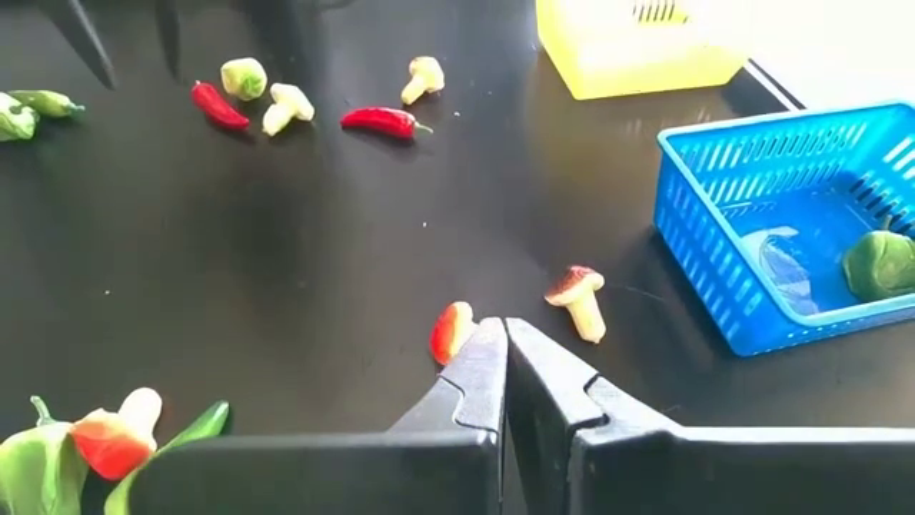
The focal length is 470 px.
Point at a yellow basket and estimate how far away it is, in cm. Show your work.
Position in the image: (631, 47)
Endpoints: (545, 50), (747, 50)
Apparent span = 747 - 545 = 202 px
Physical span: about 14.2 cm
Distance from the camera = focal length * physical span / apparent span = 470 * 14.2 / 202 = 33.0 cm
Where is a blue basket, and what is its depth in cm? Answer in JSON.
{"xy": [779, 183], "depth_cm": 27.1}
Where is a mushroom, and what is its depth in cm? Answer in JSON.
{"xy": [569, 295], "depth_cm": 22.1}
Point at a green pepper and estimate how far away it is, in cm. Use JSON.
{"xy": [43, 465], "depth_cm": 16.3}
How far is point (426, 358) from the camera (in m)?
0.22
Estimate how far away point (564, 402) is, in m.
0.07
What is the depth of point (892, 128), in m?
0.26
